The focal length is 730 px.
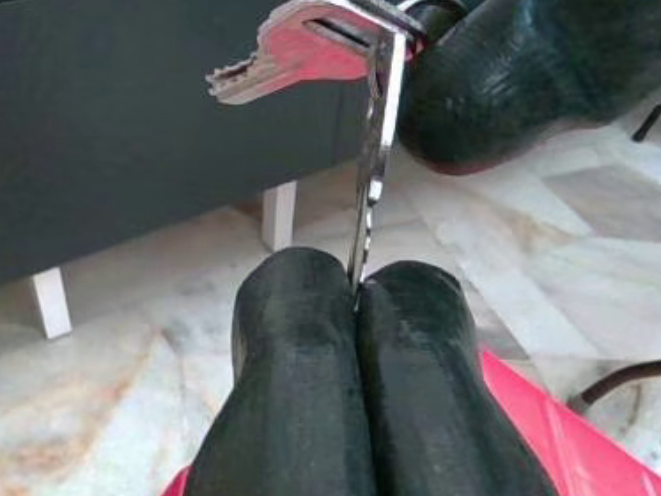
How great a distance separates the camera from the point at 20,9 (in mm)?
646

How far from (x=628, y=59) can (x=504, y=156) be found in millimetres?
20

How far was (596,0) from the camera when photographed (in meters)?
0.095

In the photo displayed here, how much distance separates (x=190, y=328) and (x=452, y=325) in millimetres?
1034

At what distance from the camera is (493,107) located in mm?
101

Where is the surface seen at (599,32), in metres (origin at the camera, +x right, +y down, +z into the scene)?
(0.035, -0.028, 0.096)

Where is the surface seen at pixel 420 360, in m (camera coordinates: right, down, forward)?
(0.009, 0.012, 0.073)

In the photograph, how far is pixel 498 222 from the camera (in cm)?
137.1

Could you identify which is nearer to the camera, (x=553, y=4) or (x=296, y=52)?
(x=553, y=4)

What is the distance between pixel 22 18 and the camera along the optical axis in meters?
0.653

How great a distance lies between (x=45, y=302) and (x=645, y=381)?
898mm

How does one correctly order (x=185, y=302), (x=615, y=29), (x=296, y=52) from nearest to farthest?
1. (x=615, y=29)
2. (x=296, y=52)
3. (x=185, y=302)

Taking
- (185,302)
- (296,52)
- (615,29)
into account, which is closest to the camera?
(615,29)

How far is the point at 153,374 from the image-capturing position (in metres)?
1.007

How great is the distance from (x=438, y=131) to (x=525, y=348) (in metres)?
1.079

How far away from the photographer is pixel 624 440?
1008mm

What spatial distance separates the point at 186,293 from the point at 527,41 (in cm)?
108.0

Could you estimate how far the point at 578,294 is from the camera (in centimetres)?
124.0

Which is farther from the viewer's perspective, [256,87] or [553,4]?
[256,87]

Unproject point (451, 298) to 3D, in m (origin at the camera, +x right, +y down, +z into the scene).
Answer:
(0.015, 0.006, 0.087)

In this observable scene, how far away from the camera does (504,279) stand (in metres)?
1.250

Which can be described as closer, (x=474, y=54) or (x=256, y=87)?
(x=474, y=54)
